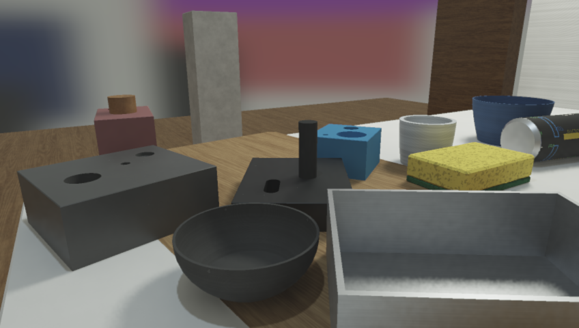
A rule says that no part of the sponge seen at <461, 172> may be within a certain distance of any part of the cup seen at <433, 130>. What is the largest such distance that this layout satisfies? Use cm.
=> 0.5
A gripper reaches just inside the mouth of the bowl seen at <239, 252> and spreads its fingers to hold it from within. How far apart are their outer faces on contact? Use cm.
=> 8.0
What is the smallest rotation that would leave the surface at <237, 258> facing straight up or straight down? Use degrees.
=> 0
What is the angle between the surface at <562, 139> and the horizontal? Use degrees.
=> 81
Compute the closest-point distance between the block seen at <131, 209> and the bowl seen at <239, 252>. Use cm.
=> 4.4
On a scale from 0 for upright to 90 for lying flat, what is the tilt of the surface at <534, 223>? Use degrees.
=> 0
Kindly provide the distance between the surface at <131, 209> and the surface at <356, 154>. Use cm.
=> 22.4
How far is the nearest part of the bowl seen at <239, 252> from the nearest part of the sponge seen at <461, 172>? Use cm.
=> 16.9
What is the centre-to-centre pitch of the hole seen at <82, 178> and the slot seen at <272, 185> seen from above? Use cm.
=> 13.9
